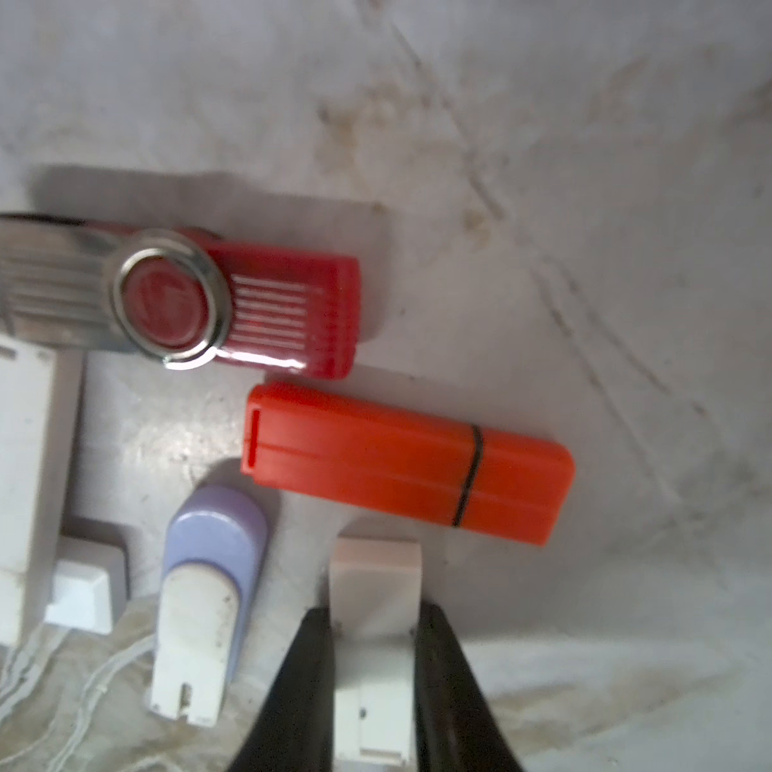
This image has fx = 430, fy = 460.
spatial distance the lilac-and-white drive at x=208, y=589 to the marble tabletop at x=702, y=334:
0.096 metres
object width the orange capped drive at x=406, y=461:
0.017 metres
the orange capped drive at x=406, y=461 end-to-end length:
0.055 metres
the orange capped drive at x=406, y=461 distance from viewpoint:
0.072 metres
